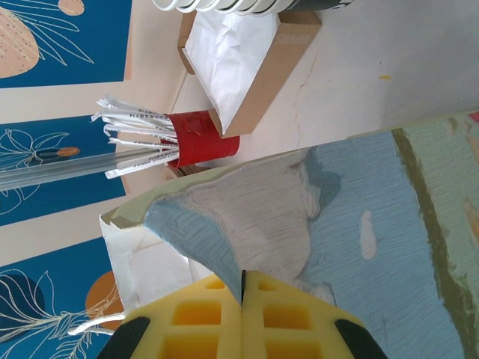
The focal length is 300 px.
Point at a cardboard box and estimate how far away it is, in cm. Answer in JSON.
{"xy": [298, 29], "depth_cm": 31.2}
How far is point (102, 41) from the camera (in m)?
0.521
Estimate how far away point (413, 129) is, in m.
0.171
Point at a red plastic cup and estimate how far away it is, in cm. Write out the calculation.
Location: (200, 142)
Edges: (199, 111), (205, 160)
Size in the image = sqrt((205 - 199)^2 + (160 - 111)^2) = 49 px
Physical size ≈ 8.4 cm
Distance from the camera = focal length * physical size / size in the image = 300 * 8.4 / 49 = 51.4 cm
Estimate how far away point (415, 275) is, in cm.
15.6
